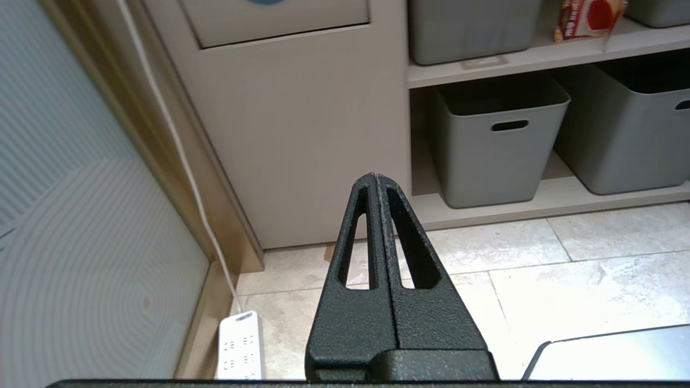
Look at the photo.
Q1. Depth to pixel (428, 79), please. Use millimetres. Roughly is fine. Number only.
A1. 679

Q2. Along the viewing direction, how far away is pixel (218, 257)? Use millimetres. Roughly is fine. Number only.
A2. 864

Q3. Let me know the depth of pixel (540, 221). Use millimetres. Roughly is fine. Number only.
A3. 937

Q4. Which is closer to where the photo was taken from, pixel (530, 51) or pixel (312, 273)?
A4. pixel (530, 51)

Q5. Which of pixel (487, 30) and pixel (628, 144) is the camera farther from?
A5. pixel (628, 144)

